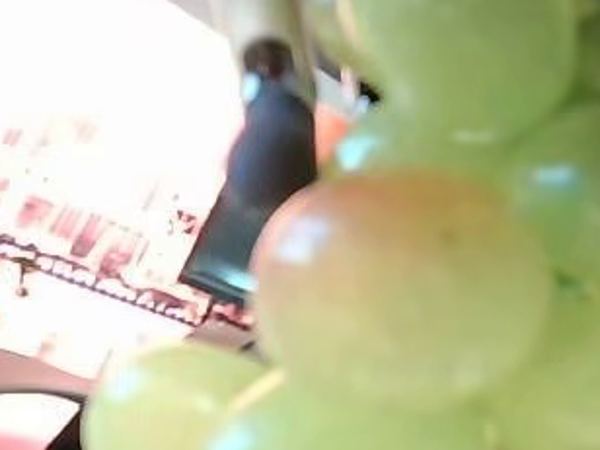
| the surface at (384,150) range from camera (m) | 0.06 |
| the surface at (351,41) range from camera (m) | 0.06 |
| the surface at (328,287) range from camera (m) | 0.05 |
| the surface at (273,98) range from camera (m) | 0.09 |
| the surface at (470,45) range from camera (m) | 0.05 |
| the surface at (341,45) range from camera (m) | 0.07 |
